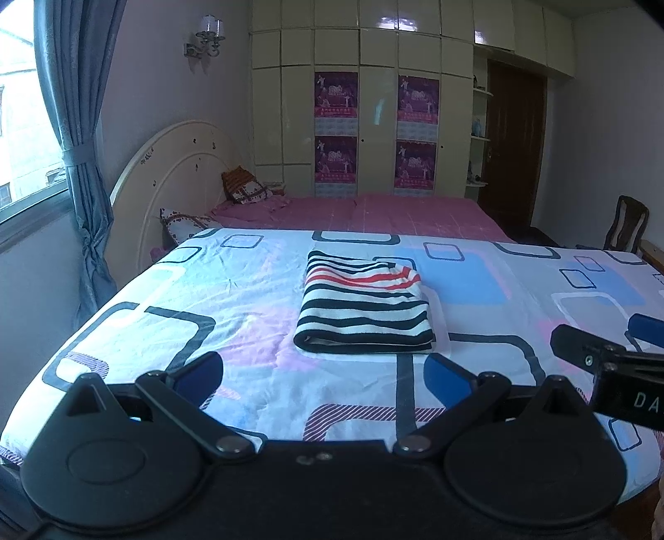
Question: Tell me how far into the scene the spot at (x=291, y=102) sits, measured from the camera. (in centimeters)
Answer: 245.3 centimeters

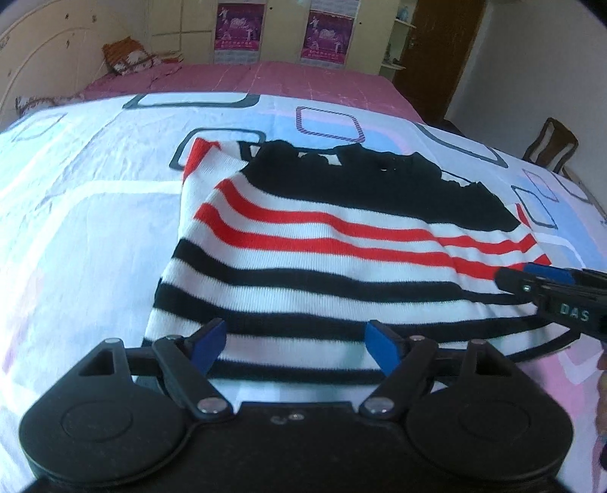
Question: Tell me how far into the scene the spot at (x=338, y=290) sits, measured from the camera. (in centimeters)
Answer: 18.9 centimeters

